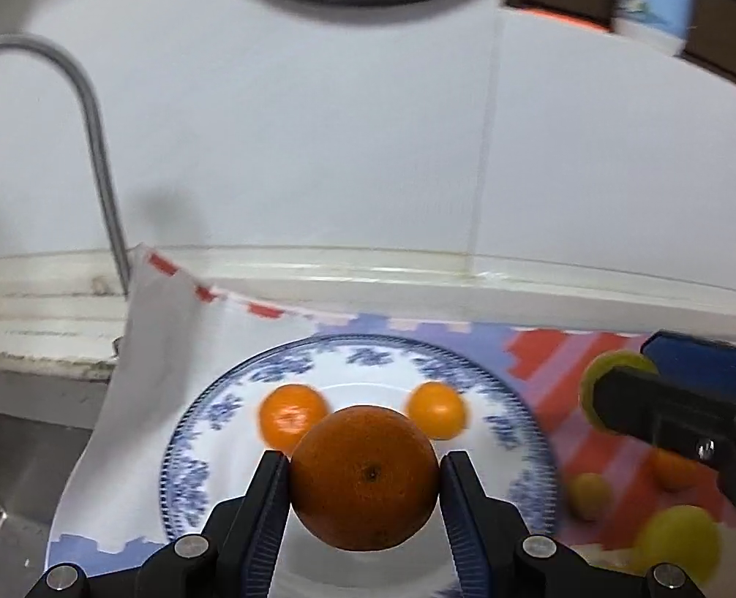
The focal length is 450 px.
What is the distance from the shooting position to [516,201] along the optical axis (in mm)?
308

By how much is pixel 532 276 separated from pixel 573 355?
7.0 centimetres

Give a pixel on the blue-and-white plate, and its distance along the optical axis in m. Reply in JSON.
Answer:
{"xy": [194, 471], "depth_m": 0.216}

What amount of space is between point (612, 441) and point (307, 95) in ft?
0.990

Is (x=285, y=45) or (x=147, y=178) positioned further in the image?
(x=147, y=178)

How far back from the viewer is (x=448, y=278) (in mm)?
336

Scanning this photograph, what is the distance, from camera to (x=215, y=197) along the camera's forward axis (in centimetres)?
31.2

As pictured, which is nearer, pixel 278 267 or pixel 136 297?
pixel 136 297

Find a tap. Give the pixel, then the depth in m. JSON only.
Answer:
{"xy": [99, 159], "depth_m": 0.200}

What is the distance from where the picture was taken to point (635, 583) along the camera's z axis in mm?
62

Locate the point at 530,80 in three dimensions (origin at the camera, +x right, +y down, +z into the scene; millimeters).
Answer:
(106, -147, 260)

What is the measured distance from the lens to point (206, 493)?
0.206 m

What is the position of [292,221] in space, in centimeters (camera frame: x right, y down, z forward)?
(-5.5, -5.7, 32.3)

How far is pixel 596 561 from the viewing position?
0.601 feet

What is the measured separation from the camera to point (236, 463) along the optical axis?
9.03 inches

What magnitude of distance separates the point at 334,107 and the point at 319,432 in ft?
0.755

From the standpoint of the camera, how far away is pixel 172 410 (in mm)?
254

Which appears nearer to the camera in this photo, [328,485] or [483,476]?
[328,485]

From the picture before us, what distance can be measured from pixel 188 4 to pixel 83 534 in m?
0.336
